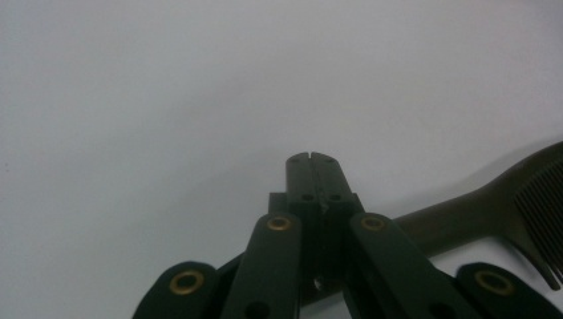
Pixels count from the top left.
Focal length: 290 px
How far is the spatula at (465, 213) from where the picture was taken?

Roughly 0.097 metres

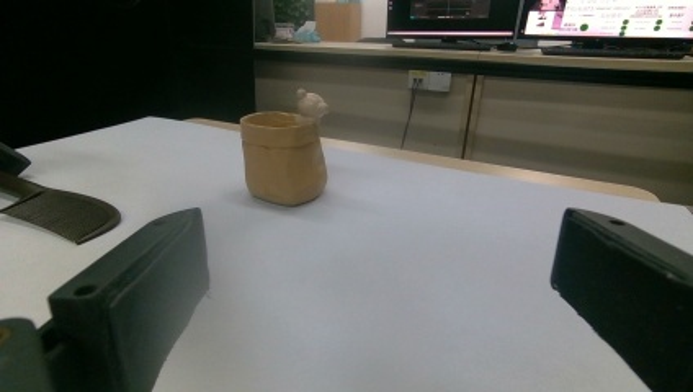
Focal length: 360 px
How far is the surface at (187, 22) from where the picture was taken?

Roughly 1.109 metres

